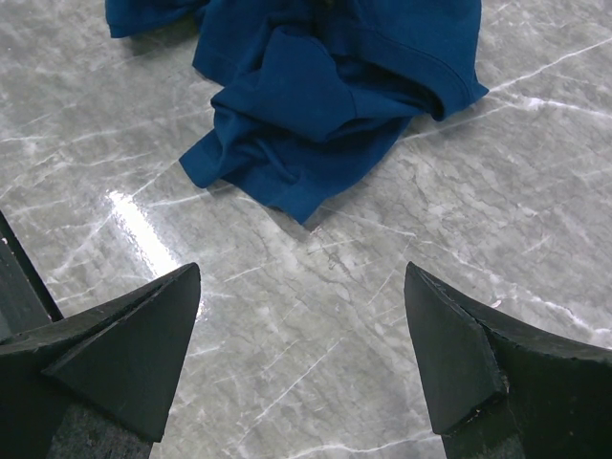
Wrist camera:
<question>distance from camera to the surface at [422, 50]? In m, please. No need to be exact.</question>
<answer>The camera is 0.29 m from the surface at [422, 50].</answer>
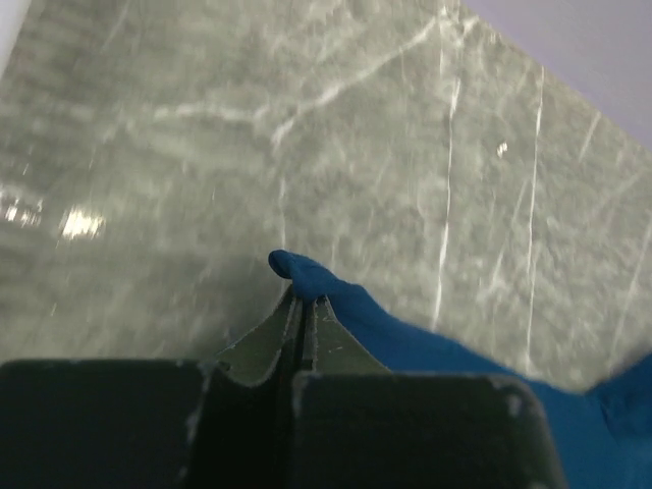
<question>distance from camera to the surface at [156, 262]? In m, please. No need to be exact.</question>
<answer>The camera is 0.20 m from the surface at [156, 262].</answer>
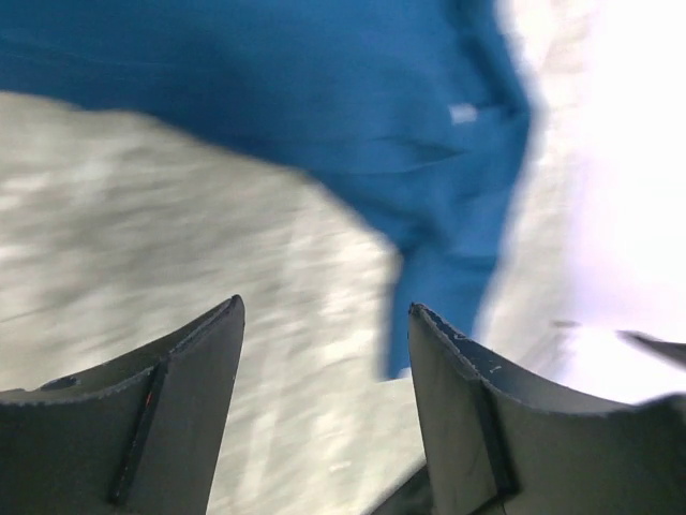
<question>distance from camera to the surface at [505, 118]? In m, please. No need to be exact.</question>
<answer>The camera is 0.30 m from the surface at [505, 118].</answer>
